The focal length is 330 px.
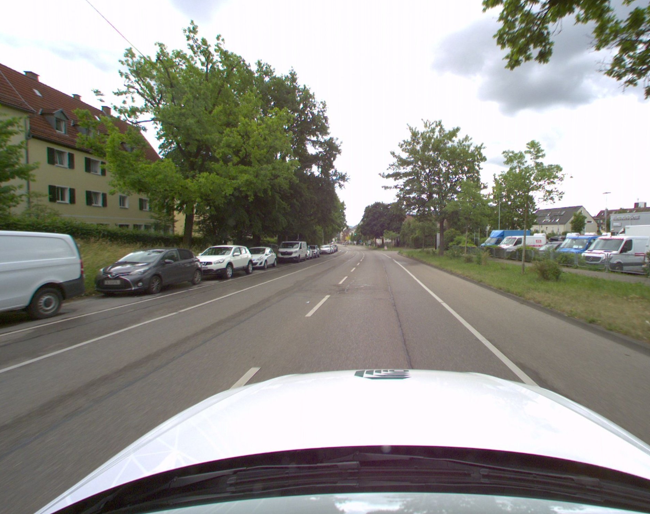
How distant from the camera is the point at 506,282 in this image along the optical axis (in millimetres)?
10462

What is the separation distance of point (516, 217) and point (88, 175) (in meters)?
48.5

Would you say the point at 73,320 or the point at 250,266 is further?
the point at 250,266

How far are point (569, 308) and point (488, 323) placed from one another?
6.35 feet

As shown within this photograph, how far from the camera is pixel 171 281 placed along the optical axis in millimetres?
12896

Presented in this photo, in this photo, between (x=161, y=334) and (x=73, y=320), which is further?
(x=73, y=320)

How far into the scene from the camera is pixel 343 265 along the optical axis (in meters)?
24.7

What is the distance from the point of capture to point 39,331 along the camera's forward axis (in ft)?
23.7

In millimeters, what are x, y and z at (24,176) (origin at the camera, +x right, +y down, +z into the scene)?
(-9838, -2695, 12773)

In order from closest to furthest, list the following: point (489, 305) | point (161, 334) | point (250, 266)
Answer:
point (161, 334) < point (489, 305) < point (250, 266)

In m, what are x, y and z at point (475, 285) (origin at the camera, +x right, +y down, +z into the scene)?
(5.53, 1.05, 11.46)

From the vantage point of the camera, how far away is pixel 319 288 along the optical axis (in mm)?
12235

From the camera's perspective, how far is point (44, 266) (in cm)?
833

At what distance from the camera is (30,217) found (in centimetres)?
2350

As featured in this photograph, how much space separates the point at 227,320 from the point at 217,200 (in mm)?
18211

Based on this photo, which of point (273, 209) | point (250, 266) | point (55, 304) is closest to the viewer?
point (55, 304)

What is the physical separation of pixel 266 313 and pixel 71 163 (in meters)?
31.8

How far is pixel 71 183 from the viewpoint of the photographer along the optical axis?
31.6m

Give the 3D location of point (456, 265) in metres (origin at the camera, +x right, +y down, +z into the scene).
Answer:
(7.72, 0.52, 18.47)

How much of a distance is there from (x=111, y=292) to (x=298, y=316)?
7.33 metres

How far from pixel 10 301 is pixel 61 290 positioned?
1.21 m

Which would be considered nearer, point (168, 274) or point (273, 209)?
point (168, 274)

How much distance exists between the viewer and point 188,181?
21091 millimetres
